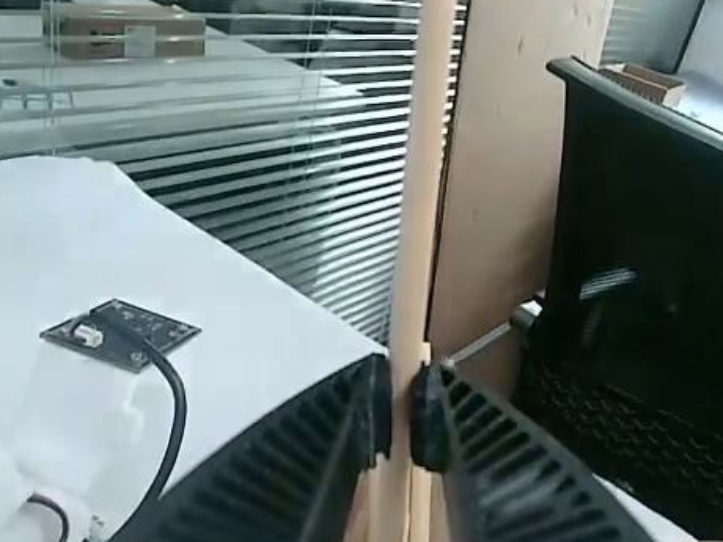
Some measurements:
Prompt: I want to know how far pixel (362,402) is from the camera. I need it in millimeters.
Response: 118 millimeters

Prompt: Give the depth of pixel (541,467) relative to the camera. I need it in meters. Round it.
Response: 0.10 meters

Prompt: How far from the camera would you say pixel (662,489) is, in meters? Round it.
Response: 0.68 meters

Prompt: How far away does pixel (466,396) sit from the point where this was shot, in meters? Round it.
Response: 0.12 meters

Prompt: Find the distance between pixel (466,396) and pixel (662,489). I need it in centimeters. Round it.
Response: 66 centimeters

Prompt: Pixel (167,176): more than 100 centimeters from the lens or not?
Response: no

